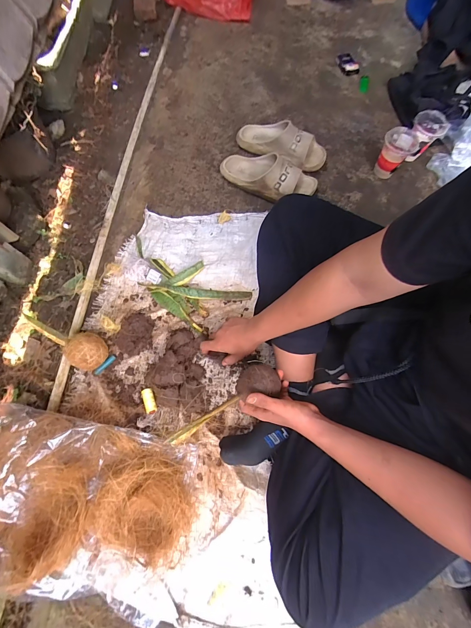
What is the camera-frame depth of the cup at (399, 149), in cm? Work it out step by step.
Opposite edges: (374, 173), (415, 133)
True size across the view ≈ 18.0 cm
Apparent size = √((415 - 374)² + (173 - 133)²) = 57 px
Focal length ≈ 290 px
Depth = focal length × true size / apparent size = 290 × 18.0 / 57 = 91.6 cm
